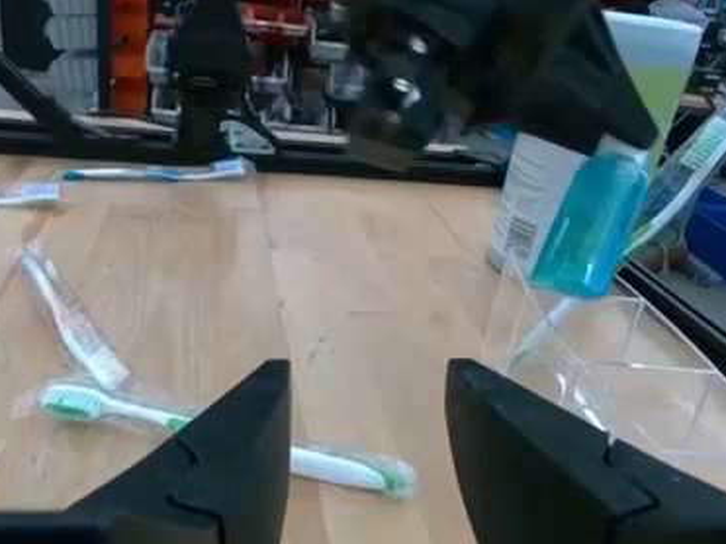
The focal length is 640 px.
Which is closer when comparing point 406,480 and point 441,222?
point 406,480

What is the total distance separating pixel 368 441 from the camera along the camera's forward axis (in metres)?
0.335

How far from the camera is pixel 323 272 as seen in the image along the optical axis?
0.504 meters

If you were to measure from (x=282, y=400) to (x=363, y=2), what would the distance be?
0.805 ft

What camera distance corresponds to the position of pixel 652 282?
55.6 cm

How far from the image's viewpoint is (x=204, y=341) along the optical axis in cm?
39.0

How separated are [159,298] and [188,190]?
0.719 ft

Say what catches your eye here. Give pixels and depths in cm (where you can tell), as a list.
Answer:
- tube (586,224): 31.6 cm
- green-headed toothbrush (695,151)
- clear plastic cup (613,355)

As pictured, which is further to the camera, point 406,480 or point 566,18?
point 406,480

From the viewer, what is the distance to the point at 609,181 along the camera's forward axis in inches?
12.31

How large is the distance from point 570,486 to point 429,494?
256 millimetres

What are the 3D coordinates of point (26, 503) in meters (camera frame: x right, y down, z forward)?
(-0.146, 0.100, 0.259)

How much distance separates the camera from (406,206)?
671mm

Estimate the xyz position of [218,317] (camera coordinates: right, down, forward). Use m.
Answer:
(-0.098, 0.031, 0.419)

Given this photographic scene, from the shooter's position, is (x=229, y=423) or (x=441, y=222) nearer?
(x=229, y=423)

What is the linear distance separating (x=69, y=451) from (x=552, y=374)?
0.296 meters

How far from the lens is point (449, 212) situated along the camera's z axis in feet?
2.223

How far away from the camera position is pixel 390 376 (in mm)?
391
